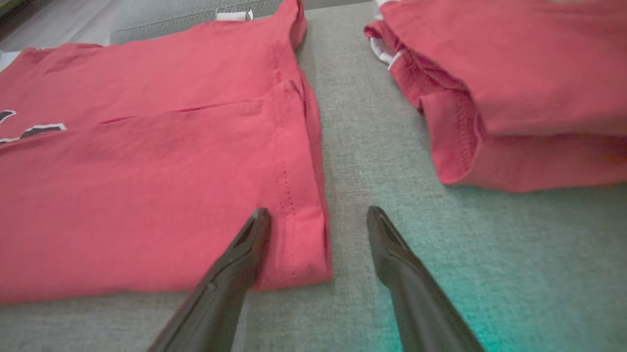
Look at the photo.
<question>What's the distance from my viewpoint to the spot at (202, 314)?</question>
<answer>2.6 inches</answer>
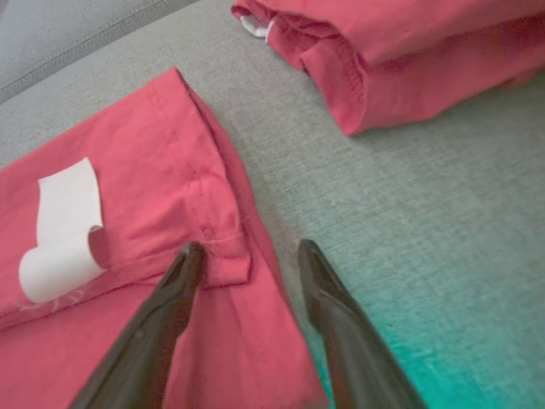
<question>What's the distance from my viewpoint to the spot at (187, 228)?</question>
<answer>4.0 inches</answer>
